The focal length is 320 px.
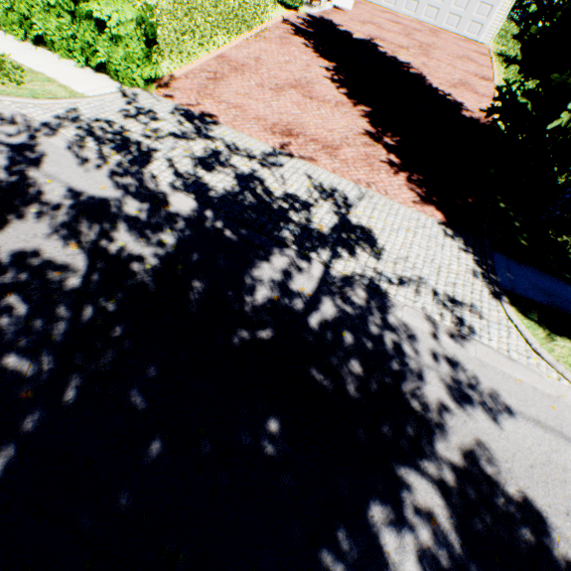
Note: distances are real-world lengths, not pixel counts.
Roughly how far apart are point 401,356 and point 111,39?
10.8 metres

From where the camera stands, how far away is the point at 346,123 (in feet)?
32.2

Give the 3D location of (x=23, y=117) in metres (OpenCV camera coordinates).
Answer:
(-5.59, -3.59, 7.00)

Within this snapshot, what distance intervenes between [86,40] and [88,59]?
1521mm

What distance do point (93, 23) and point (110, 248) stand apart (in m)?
6.74

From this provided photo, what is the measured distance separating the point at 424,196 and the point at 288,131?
419 cm

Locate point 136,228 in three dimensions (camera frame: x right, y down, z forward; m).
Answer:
(-2.54, -0.97, 5.55)

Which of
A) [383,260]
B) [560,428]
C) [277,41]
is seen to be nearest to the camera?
[560,428]

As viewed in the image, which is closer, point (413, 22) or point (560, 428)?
point (560, 428)

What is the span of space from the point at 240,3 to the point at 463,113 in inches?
420

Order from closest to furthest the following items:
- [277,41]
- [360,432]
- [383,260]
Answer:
[360,432] < [383,260] < [277,41]

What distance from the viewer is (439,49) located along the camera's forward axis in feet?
54.2

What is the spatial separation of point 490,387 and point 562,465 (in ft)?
4.06

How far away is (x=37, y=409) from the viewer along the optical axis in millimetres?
3545

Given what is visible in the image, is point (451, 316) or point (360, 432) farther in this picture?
point (451, 316)

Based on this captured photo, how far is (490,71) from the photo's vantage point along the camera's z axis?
15610mm

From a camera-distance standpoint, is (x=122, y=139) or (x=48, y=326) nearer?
(x=48, y=326)

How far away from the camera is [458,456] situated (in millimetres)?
4063

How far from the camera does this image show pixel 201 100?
929 centimetres

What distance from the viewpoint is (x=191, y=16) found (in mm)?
12505

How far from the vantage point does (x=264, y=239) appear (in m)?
6.00

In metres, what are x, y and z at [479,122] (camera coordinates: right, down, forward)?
(7.11, -5.96, 11.38)

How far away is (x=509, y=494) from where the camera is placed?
388 centimetres
